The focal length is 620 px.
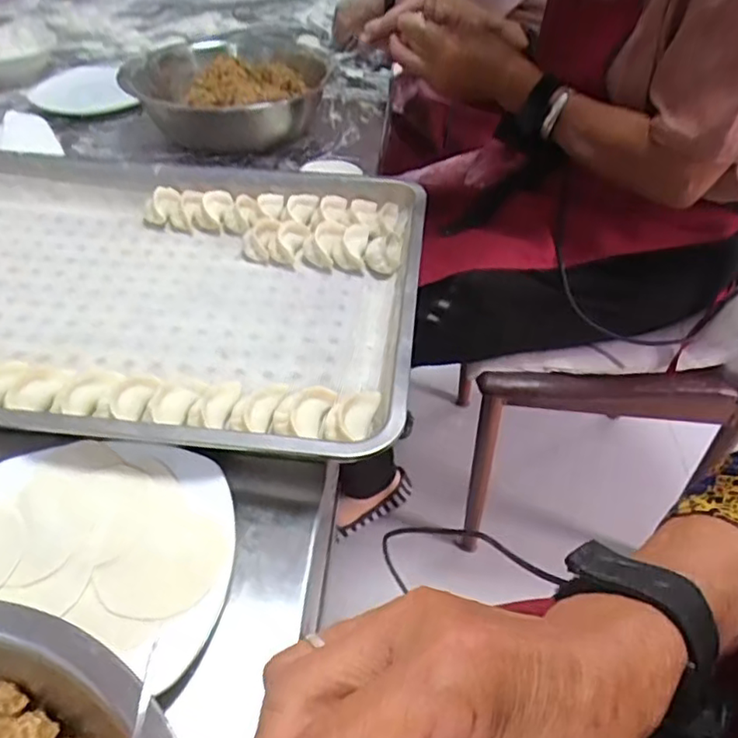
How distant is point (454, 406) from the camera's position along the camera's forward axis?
4.332ft

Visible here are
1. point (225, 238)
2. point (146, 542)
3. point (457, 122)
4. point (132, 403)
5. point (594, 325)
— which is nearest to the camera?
point (146, 542)

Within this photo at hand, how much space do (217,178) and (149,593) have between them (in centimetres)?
47.6

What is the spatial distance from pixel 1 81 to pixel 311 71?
0.538 m

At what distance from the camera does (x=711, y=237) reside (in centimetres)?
70.5

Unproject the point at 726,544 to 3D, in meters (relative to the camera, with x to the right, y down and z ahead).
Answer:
(0.157, 0.077, 0.270)

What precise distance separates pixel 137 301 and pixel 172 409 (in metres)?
0.173

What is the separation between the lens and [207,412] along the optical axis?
17.89 inches

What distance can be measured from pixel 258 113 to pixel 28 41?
1.902 feet

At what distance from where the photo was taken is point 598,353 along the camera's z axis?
2.556 ft

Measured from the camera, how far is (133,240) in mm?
662

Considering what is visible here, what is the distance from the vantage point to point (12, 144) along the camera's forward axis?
0.805m

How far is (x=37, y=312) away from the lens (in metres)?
0.569

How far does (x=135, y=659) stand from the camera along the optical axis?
1.066 ft

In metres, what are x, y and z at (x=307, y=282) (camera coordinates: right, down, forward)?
(-0.061, -0.086, 0.609)

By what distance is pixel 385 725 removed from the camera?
161 mm

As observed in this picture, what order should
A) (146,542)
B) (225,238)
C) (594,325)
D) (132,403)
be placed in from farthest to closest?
(594,325) > (225,238) > (132,403) > (146,542)

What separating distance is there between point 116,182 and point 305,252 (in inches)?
9.90

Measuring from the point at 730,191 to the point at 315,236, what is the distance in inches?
17.32

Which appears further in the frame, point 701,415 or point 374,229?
point 701,415

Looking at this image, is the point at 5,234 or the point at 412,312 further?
the point at 5,234

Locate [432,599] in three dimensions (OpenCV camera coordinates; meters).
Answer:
(0.020, 0.073, 0.196)

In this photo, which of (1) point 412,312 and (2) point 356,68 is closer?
(1) point 412,312
